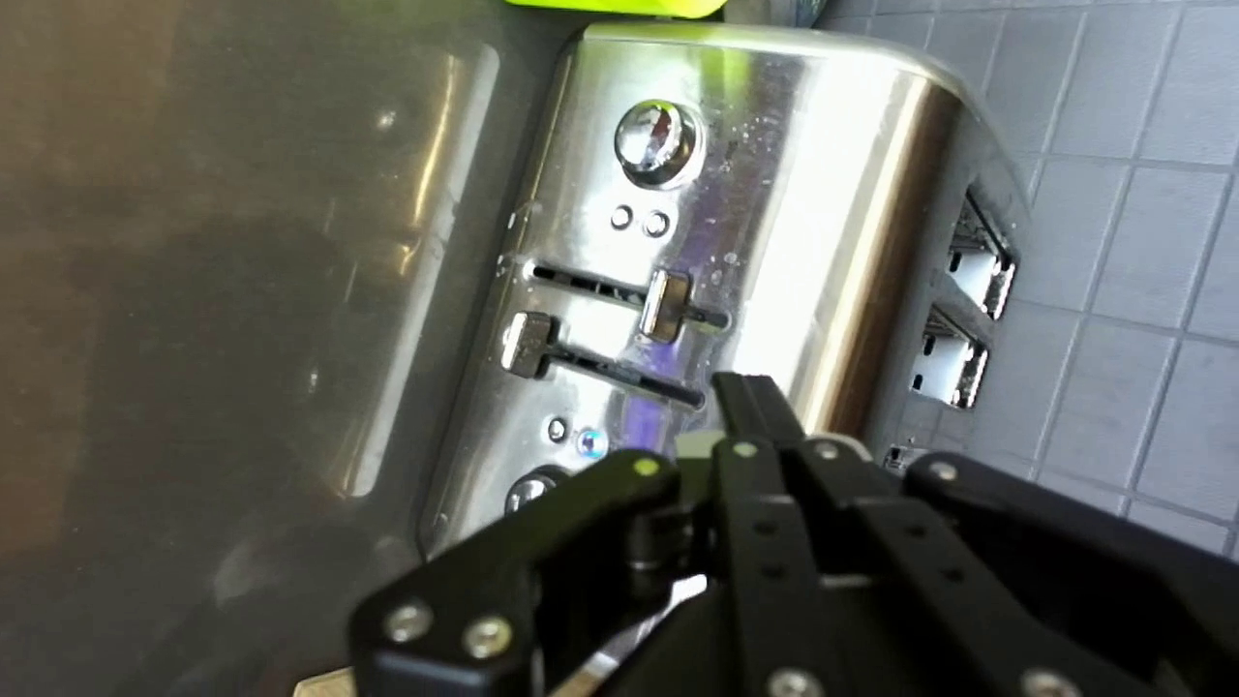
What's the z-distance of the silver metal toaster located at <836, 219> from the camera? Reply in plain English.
Close to 27.7 cm.
